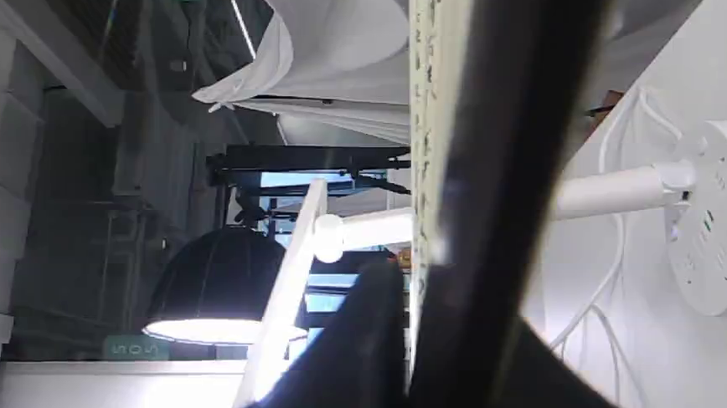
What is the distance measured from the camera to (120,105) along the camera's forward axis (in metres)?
4.867

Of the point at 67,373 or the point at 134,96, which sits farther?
the point at 134,96

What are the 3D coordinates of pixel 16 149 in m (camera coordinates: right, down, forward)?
(-1.717, -0.282, 3.939)

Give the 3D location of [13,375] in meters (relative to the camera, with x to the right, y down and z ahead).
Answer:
(-1.667, 0.812, 3.910)

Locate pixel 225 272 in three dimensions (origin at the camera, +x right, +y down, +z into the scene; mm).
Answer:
(-630, 313, 3612)

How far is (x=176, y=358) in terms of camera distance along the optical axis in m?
4.131

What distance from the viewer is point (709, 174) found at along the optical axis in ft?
1.722

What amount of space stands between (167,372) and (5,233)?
1.033 m

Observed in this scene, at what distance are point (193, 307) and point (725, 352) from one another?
3181mm

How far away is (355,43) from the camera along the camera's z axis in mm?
2220

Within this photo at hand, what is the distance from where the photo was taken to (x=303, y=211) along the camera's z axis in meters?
0.522

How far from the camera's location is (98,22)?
14.744ft

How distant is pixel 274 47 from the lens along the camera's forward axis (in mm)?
2278

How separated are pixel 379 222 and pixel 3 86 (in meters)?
3.822

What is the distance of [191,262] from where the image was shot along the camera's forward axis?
3.637m

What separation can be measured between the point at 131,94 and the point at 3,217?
1.393 metres

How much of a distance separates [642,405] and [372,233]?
1.332 ft

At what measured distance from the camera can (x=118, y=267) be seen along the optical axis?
195.70 inches

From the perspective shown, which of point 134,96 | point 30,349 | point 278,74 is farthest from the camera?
point 134,96

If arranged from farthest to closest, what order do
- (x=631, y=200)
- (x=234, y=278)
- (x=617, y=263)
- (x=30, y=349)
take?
(x=30, y=349) → (x=234, y=278) → (x=617, y=263) → (x=631, y=200)

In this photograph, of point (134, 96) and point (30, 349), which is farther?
point (134, 96)

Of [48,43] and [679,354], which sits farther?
[48,43]

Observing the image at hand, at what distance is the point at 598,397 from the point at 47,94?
4556 mm
